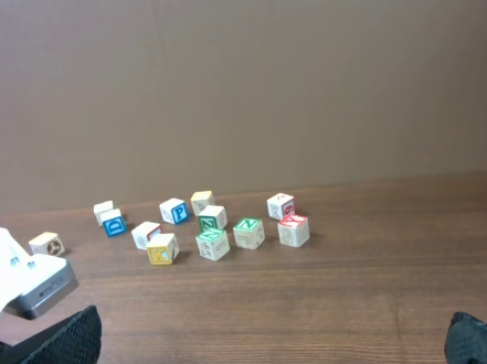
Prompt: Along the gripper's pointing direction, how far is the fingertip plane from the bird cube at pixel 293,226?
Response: Something like 33.1 cm.

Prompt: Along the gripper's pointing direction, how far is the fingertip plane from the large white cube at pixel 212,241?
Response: Something like 32.1 cm.

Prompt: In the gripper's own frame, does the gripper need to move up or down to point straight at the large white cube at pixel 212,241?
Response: Move the gripper down.

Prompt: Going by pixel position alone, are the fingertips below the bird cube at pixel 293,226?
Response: Yes.

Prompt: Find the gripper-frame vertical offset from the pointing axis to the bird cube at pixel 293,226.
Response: Go 15.3 cm down.

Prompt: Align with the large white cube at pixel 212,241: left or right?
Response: Left.

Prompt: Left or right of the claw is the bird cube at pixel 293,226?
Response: The answer is right.

